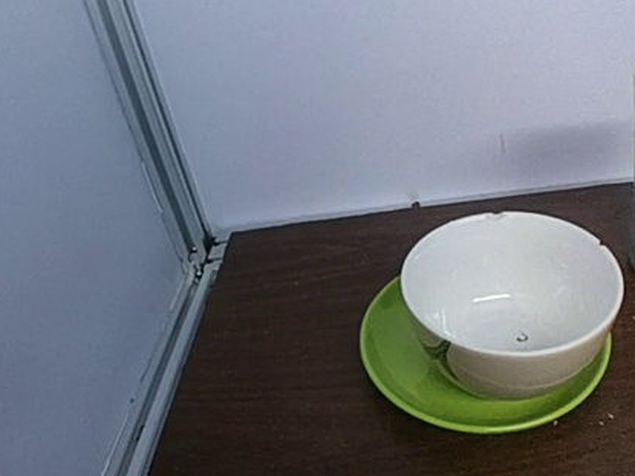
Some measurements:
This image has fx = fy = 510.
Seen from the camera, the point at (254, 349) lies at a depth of 0.344 m.
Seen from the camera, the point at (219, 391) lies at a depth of 0.315 m.
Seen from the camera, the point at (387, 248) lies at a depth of 0.416 m.
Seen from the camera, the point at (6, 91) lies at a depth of 0.272 m.
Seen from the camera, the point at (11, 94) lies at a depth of 0.276 m.
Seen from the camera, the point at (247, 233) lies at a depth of 0.482 m.
